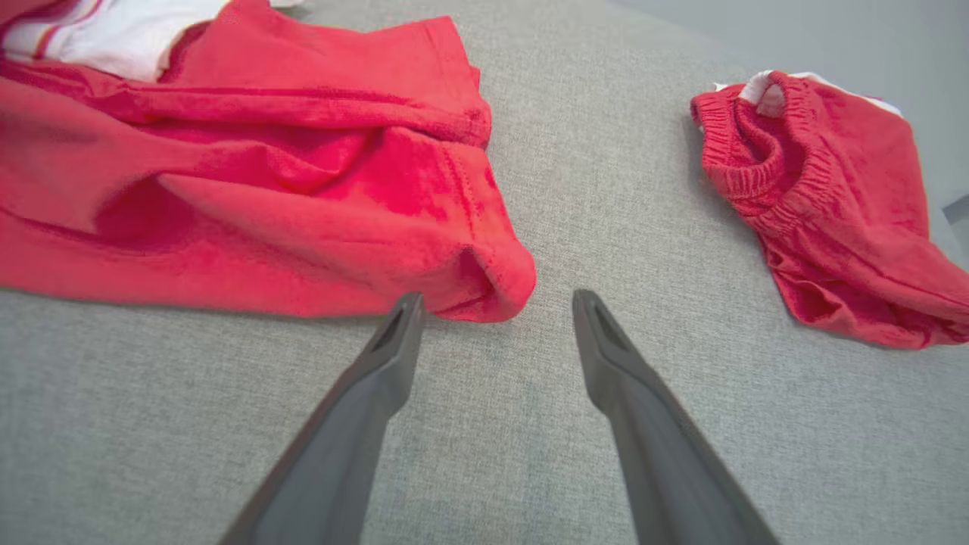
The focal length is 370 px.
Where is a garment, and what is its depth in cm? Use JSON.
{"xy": [812, 169], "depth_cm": 18.0}
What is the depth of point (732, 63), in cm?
32.1
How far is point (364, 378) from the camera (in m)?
0.077
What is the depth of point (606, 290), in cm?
18.6
